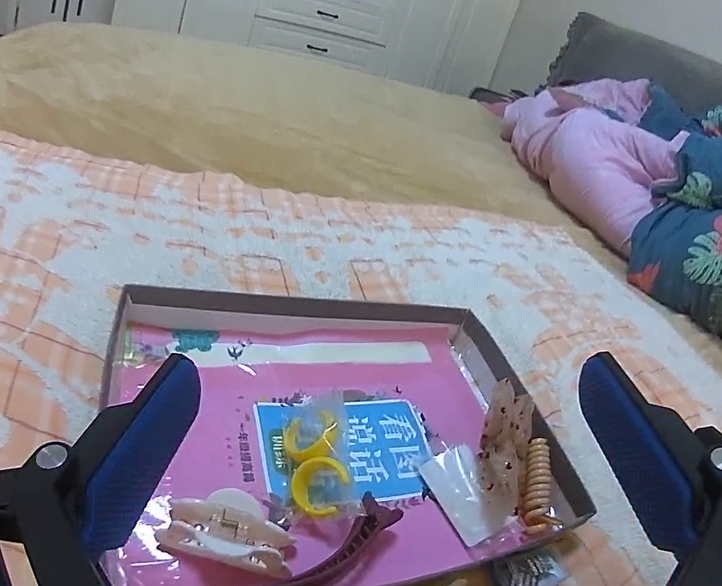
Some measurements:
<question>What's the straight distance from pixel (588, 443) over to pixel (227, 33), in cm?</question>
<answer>Looks like 253 centimetres.</answer>
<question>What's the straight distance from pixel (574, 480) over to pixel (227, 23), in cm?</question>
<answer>Looks like 257 centimetres.</answer>
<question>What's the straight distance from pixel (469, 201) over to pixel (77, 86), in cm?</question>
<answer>Looks like 76 centimetres.</answer>
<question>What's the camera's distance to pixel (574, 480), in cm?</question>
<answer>About 29 centimetres from the camera.</answer>
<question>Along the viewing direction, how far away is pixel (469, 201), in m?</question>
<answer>The depth is 0.79 metres.</answer>
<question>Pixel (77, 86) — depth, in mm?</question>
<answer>Roughly 695 millimetres from the viewpoint.</answer>
